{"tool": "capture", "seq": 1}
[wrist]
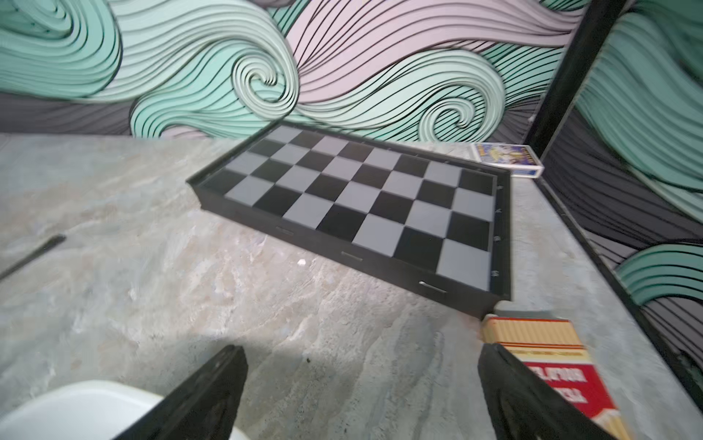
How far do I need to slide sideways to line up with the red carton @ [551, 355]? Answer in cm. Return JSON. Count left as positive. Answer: {"left_cm": -14.2}
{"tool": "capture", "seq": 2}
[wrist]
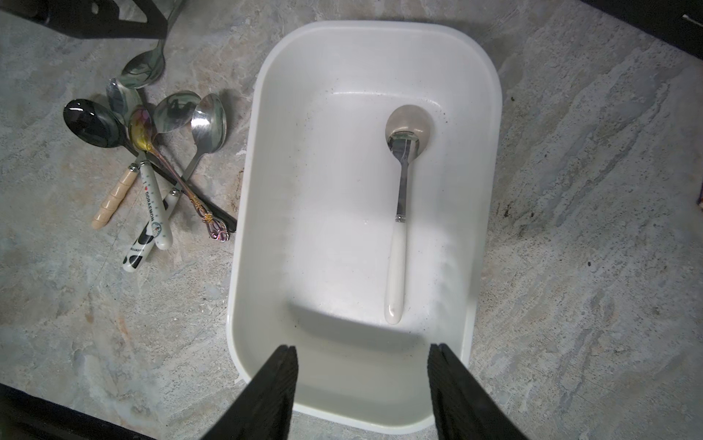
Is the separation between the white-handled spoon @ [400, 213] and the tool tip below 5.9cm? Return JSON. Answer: {"result": false}
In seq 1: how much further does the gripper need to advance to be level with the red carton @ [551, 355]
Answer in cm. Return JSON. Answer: {"result_cm": 5.8}
